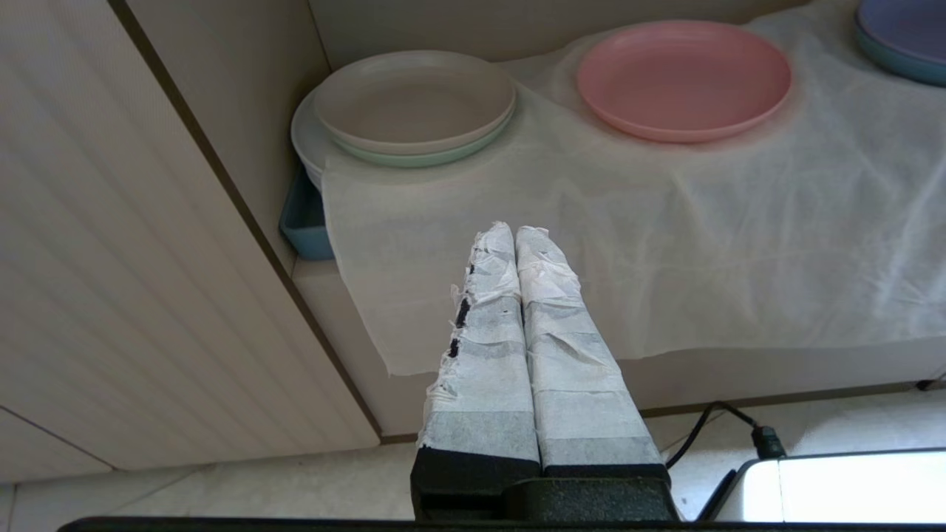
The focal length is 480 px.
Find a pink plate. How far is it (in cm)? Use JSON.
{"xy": [684, 80], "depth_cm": 48.9}
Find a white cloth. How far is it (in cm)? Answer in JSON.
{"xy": [754, 241], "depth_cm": 44.0}
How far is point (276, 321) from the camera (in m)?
0.471
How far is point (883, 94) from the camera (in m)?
0.433
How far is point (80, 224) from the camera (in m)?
0.371
